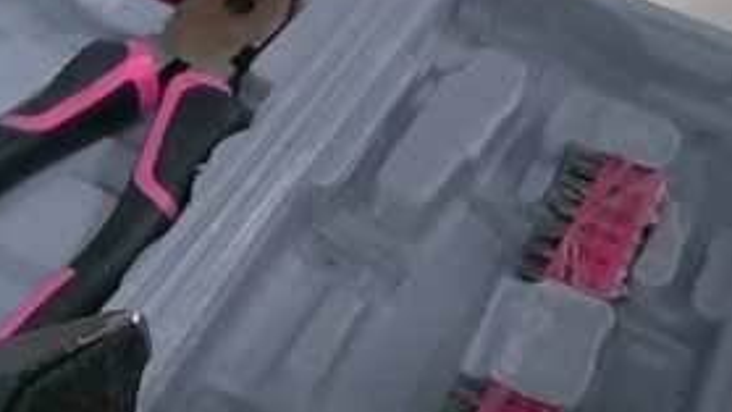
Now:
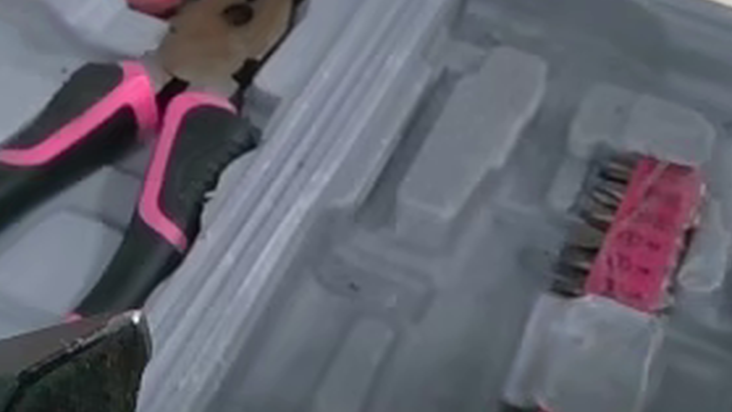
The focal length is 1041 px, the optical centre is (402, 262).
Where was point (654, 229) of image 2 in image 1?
[614, 224]
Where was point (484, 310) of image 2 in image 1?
[450, 290]
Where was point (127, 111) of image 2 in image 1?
[129, 87]
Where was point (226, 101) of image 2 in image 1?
[224, 83]
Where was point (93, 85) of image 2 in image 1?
[99, 61]
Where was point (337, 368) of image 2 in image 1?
[308, 334]
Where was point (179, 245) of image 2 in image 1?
[170, 212]
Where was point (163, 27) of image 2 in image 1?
[169, 12]
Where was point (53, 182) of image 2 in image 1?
[57, 148]
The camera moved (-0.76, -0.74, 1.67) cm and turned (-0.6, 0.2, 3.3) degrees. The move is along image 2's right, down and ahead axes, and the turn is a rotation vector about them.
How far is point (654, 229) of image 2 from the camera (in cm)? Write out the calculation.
Match in image 1: (614, 224)
Lens distortion: small
Corrected for the turn = (614, 224) rotated by (0.6, -0.2, -3.3) degrees = (607, 201)
Shift in x = 607 − 654 = -47 px
Pixels from centre = 607 − 402 = 205 px
Depth = (focal length × move right − pixels from centre × move ahead) ÷ shift = (1041 × (-0.76) − 205 × 1.67) ÷ (-47) = (-791.16 − 342.35) ÷ (-47) = -1133.51 ÷ (-47) = 24.1 cm
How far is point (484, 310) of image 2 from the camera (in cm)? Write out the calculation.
Match in image 1: (450, 290)
Lens distortion: small
Corrected for the turn = (450, 290) rotated by (0.6, -0.2, -3.3) degrees = (448, 276)
Shift in x = 448 − 484 = -36 px
Pixels from centre = 448 − 402 = 46 px
Depth = (focal length × move right − pixels from centre × move ahead) ÷ shift = (1041 × (-0.76) − 46 × 1.67) ÷ (-36) = (-791.16 − 76.82) ÷ (-36) = -867.98 ÷ (-36) = 24.1 cm
